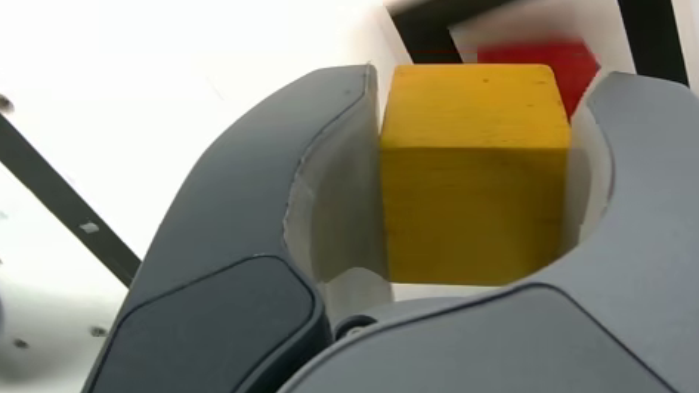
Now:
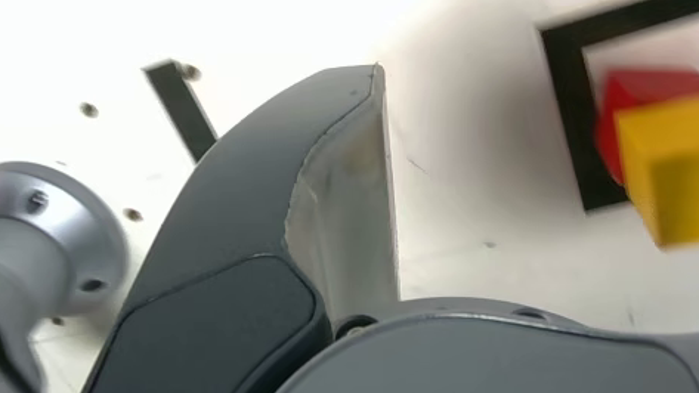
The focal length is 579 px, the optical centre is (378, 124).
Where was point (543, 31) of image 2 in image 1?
[394, 16]
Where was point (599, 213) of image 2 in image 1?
hidden
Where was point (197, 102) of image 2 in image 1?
[19, 134]
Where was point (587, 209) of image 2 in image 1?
hidden
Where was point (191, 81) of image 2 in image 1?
[5, 113]
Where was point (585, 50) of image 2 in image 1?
[453, 30]
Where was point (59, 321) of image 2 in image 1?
out of view
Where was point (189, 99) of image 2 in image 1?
[10, 131]
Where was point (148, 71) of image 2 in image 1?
out of view
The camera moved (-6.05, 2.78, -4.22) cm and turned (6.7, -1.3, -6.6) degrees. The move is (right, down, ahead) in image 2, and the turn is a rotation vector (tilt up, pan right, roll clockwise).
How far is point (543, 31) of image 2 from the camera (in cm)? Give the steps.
In image 1: (394, 16)
Lens distortion: small
Without the rotation = (394, 16) rotated by (-6.7, 1.3, 6.6) degrees = (415, 88)
Parallax in x = 415 - 543 = -128 px
Pixels from centre = 415 - 378 = 37 px
Depth = (focal length * move right - pixels from centre * move ahead) / parallax = (579 * (-6.05) - 37 * (-4.22)) / (-128) = (-3502.95 - (-156.14)) / (-128) = -3346.81 / (-128) = 26.1 cm
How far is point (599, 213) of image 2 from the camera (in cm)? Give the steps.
In image 1: hidden, so can't triangulate
Estimated depth: about 30.4 cm
